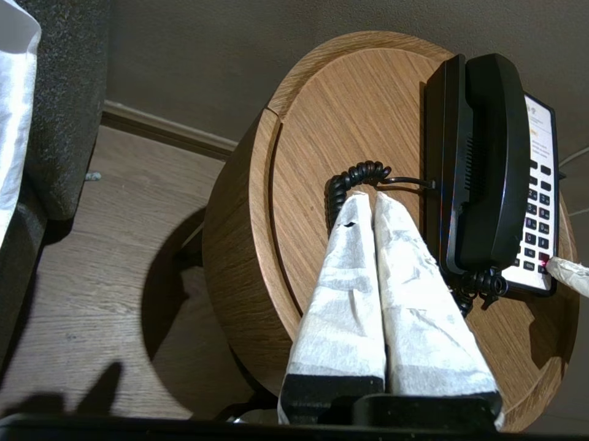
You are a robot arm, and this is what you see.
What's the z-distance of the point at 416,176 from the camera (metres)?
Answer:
0.378 m
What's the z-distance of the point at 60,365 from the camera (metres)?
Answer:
0.746 m
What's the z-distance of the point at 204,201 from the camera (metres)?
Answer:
0.936 m
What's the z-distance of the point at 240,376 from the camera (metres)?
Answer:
0.870 m
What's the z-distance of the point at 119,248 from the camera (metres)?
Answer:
0.835 m
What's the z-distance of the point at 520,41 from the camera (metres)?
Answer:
0.519 m
